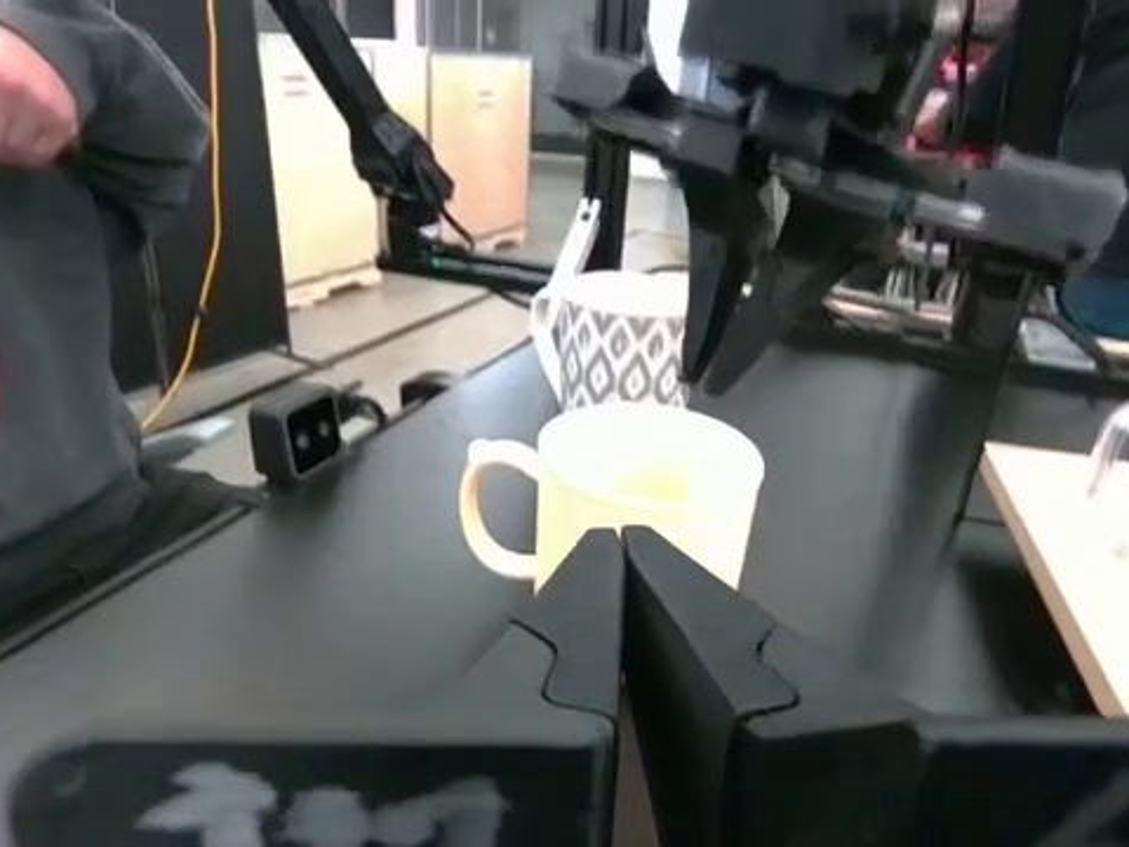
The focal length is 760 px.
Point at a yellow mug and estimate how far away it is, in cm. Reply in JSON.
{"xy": [636, 462], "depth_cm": 32.9}
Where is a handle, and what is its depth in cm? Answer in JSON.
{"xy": [495, 455], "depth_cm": 31.4}
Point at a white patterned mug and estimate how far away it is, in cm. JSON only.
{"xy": [610, 314], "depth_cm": 41.1}
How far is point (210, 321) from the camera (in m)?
2.95
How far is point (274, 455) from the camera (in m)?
0.43
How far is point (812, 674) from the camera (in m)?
0.06
